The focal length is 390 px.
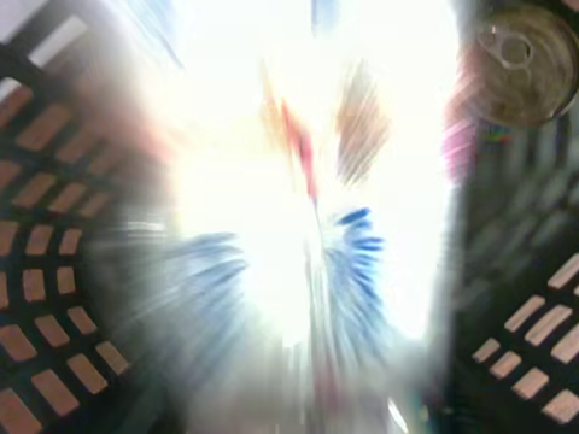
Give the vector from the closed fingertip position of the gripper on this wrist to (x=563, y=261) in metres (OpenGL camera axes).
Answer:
(0.165, 0.006, -0.136)

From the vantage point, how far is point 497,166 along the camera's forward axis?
0.248 m

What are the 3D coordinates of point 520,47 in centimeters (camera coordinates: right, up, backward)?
(14.8, 10.9, -23.8)

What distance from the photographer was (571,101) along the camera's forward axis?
0.230m

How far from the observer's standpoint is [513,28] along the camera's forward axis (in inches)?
9.44

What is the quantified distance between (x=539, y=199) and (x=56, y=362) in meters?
0.297

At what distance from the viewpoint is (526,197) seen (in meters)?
0.243

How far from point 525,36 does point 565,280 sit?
0.509 ft

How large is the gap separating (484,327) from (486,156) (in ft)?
0.367

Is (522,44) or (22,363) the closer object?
(22,363)

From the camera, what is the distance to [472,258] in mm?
246

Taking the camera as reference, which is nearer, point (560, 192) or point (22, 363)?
point (22, 363)

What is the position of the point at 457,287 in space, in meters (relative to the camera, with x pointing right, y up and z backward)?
(0.110, -0.046, -0.246)

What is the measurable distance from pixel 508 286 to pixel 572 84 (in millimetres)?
133

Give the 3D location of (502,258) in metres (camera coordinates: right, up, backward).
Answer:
(0.138, -0.027, -0.243)

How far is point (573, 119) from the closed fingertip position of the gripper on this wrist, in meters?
0.254

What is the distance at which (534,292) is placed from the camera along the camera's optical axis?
23.5 centimetres

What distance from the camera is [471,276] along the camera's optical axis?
24.5 cm

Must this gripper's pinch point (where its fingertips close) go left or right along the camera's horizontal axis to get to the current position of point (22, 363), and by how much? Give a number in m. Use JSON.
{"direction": "left", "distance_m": 0.136}

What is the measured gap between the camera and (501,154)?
24.8cm

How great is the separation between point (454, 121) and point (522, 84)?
0.047m

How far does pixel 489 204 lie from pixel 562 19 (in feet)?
0.412

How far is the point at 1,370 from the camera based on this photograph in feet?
0.628
